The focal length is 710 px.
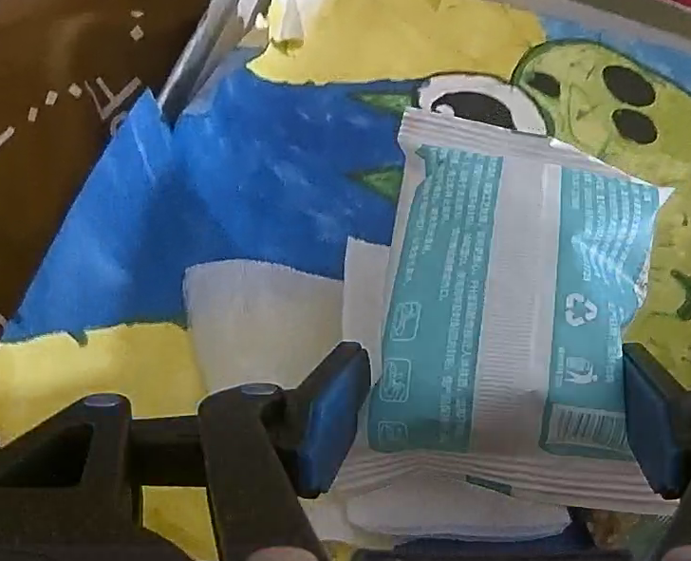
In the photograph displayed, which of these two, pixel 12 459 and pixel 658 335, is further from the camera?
pixel 658 335

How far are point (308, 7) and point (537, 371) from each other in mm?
186

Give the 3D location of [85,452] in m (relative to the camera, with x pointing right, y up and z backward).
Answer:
(-0.037, -0.024, -0.093)

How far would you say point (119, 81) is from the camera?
0.752 ft

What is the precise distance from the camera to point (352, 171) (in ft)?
0.762

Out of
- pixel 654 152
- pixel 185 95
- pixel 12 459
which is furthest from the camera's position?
pixel 654 152

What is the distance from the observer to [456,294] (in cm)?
14.3

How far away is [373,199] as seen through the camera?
0.742 feet

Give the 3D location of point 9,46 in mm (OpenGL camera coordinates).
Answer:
(-125, 78, -226)

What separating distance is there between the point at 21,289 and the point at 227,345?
66 millimetres

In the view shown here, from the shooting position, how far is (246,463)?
0.085 meters

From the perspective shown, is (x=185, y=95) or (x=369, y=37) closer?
(x=185, y=95)

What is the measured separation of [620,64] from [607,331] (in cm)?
19.1

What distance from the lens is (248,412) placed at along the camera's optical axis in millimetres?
99

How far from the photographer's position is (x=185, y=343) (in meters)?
0.179

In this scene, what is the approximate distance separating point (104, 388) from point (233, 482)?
8.6 centimetres

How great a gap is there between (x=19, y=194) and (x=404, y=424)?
0.139m

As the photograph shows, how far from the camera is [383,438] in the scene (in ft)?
0.465

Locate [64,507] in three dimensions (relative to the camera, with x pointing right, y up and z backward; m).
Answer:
(-0.032, -0.026, -0.073)

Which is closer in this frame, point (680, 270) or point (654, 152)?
point (680, 270)

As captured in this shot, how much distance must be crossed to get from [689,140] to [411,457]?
200mm

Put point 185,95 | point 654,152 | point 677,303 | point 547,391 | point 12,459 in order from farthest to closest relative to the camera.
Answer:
1. point 654,152
2. point 677,303
3. point 185,95
4. point 547,391
5. point 12,459

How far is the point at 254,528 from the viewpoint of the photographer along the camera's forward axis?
71mm
